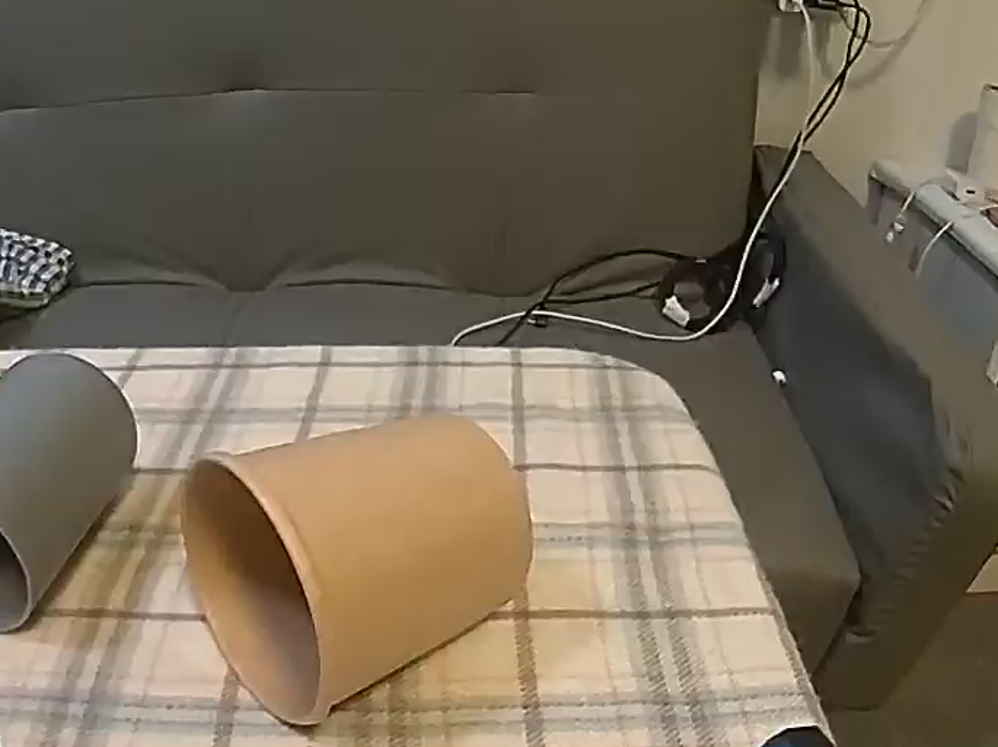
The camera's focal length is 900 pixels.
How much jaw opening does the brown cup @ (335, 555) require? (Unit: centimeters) 7.5
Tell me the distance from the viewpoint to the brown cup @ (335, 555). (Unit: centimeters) 24.5
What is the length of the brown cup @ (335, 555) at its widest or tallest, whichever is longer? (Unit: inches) 4.7
